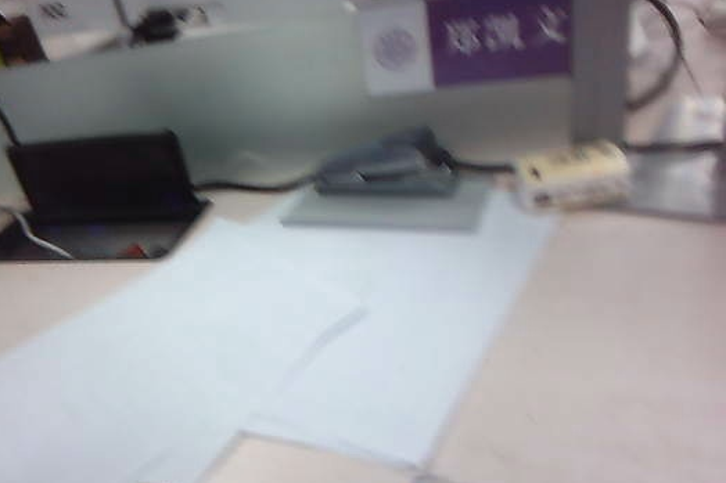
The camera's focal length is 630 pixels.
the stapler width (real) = 0.052 m
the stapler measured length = 0.117 m
